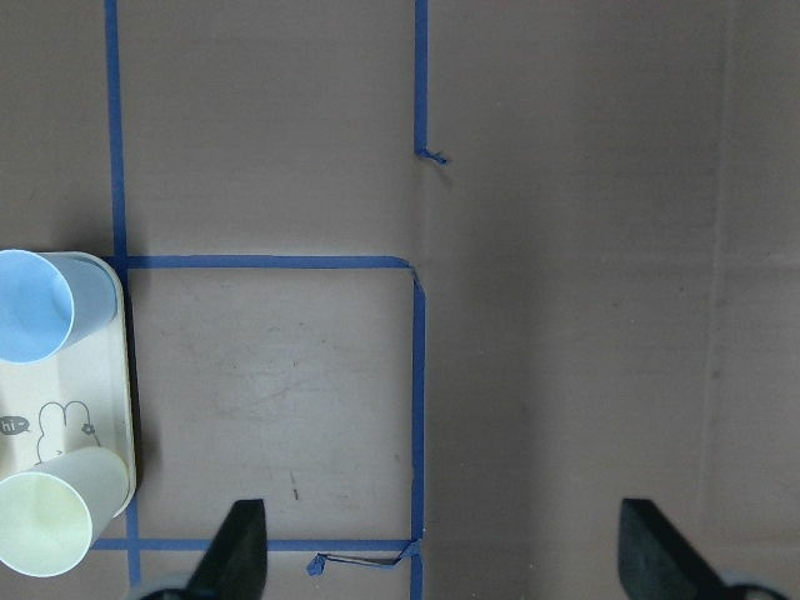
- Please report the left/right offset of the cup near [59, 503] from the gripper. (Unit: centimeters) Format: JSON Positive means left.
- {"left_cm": 29.6}
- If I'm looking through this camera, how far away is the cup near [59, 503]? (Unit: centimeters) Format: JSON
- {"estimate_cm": 47.3}
